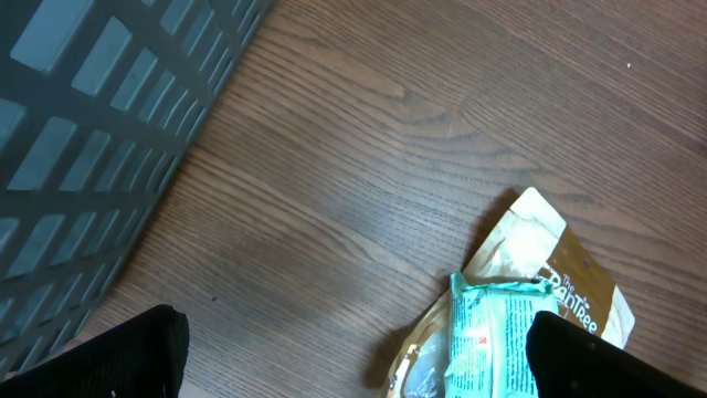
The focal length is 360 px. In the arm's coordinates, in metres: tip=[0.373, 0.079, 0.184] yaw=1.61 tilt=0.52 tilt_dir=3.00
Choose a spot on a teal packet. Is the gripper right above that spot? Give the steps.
Teal packet: pixel (494, 309)
Spot straight below the gripper: (328, 254)
Gap right in the image ≈ 0.115 m
Gap up in the image ≈ -0.034 m
Image right, in the arm's axes = (cos(yaw), sin(yaw)) = (cos(1.61), sin(1.61)) = (-0.039, 0.999)
Image up, in the arm's axes = (-sin(yaw), cos(yaw)) = (-0.999, -0.039)
Move = gap right × image right + gap up × image up = 0.115 × (-0.039, 0.999) + (-0.034) × (-0.999, -0.039) = (0.029, 0.116) m
Goal = tip + move = (0.373, 0.079) + (0.029, 0.116) = (0.402, 0.195) m
Distance to move = √(0.029² + 0.116²) = 0.120 m
Lined up (within 0.02 m)? 0.120 ≥ 0.02, so no
